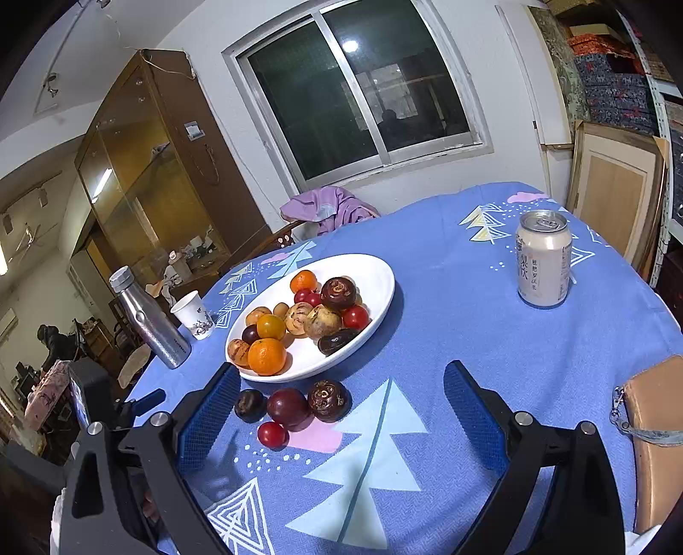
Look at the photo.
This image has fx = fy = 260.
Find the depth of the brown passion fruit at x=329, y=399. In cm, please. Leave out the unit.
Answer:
22.9
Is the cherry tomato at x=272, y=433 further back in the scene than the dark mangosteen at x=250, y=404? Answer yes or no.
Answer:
no
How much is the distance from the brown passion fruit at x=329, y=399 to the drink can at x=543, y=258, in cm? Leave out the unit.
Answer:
24.4
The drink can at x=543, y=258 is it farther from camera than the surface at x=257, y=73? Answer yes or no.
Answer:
no
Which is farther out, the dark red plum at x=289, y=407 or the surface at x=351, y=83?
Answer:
surface at x=351, y=83
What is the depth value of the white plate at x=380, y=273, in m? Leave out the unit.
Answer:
0.361
